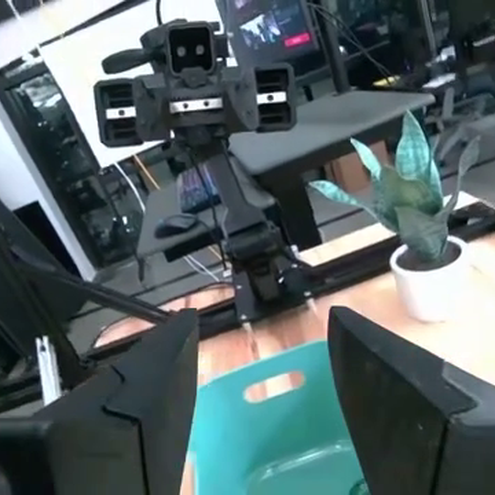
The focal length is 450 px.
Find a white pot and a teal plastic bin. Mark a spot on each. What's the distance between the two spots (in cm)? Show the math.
White pot: at (431, 289), depth ≈ 54.6 cm
Teal plastic bin: at (271, 447), depth ≈ 45.2 cm
Offset across the image ≈ 25.6 cm
Depth offset = 54.6 - 45.2 = 9.4 cm
Distance = √(offset across the image² + depth offset²) = √(25.6² + 9.4²) = 27.3 cm
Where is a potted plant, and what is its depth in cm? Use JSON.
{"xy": [409, 206], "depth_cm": 50.0}
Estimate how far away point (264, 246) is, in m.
0.681
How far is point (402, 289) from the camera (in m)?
0.581
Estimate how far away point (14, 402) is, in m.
0.773
